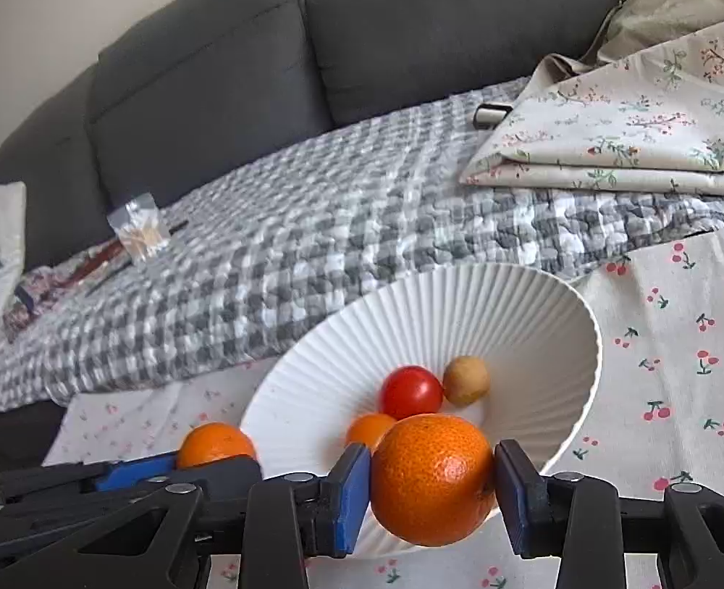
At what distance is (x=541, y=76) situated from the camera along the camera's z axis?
63.3cm

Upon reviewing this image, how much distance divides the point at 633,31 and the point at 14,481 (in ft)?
2.172

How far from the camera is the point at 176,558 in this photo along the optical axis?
69 millimetres

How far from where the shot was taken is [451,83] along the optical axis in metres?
0.782

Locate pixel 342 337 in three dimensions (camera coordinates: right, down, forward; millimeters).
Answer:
(-13, 30, 373)

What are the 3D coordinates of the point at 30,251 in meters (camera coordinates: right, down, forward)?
(-0.870, -0.122, 1.215)

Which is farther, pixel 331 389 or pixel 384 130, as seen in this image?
pixel 384 130

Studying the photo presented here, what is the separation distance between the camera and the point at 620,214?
34.1cm

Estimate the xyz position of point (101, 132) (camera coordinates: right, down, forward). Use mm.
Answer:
(-615, -378, 1120)

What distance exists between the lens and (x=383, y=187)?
1.664 ft

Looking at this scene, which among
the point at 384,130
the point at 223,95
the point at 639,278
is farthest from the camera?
the point at 223,95

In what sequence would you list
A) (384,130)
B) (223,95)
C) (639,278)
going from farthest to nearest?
(223,95), (384,130), (639,278)

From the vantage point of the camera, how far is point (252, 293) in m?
0.472

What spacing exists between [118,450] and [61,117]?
42.51 inches

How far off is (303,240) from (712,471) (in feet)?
1.232

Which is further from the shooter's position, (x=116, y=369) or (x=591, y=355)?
(x=116, y=369)

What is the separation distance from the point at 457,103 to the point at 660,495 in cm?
65.6

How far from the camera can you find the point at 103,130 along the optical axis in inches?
44.03

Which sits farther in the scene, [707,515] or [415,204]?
[415,204]

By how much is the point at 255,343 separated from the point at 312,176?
11.86 inches

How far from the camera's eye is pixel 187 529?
0.077m

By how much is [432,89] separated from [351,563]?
720 millimetres

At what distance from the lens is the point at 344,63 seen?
86.4cm
